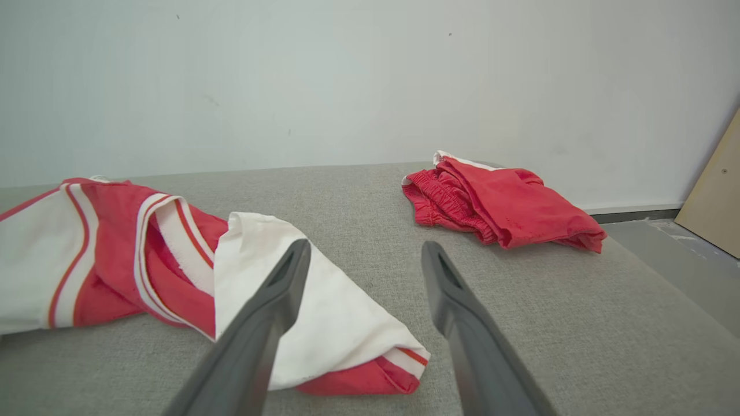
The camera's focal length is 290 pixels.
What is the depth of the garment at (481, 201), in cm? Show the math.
Physical span: about 20.2 cm
Edges: (401, 184), (600, 227)
Apparent span = sqrt((600 - 401)^2 + (227 - 184)^2) = 204 px
Distance = focal length * physical span / apparent span = 290 * 20.2 / 204 = 28.7 cm
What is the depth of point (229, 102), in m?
0.644
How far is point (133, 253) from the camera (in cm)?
18.7
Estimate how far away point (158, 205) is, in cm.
18.7
